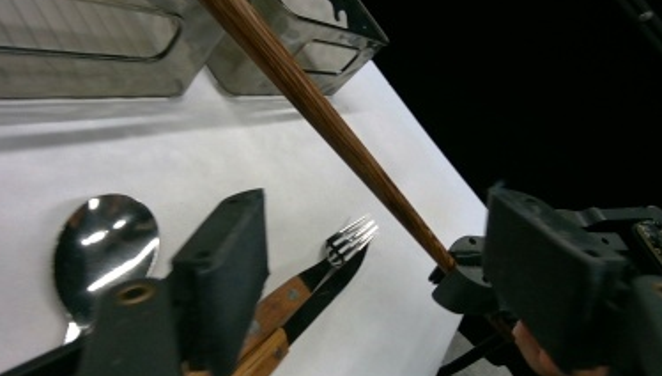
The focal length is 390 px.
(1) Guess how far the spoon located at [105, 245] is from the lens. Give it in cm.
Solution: ~15.4 centimetres
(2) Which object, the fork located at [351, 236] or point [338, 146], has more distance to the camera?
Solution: the fork located at [351, 236]
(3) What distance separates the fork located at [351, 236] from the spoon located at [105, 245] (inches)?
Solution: ~6.3 inches
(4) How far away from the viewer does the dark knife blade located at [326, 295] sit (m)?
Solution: ~0.227 metres
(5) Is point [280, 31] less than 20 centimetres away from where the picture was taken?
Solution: nope
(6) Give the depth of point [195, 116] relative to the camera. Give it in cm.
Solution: ~24.5 centimetres
